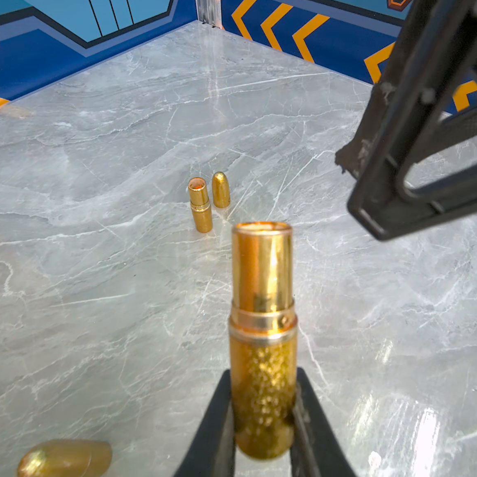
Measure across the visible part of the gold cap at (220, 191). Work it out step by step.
True size ≈ 3.8 cm
Opposite edges: (220, 171), (221, 207)
Size in the image = √((221 - 220)² + (207 - 171)²) = 36 px
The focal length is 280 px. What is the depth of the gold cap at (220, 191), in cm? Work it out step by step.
Depth = focal length × true size / size in the image = 280 × 3.8 / 36 = 29.6 cm
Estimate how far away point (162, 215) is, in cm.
30.0
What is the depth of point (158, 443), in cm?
18.9
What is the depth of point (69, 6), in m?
0.446
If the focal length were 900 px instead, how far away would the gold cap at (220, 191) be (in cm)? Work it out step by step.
Depth = focal length × true size / size in the image = 900 × 3.8 / 36 = 95.0 cm
